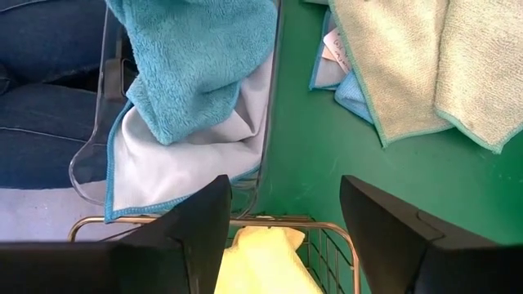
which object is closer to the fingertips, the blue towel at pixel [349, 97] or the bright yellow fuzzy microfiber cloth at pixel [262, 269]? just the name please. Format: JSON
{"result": "bright yellow fuzzy microfiber cloth"}

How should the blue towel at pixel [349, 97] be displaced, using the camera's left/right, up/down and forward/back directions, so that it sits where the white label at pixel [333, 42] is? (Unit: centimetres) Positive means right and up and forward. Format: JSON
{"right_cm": -1.4, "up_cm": 6.1, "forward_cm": 0.8}

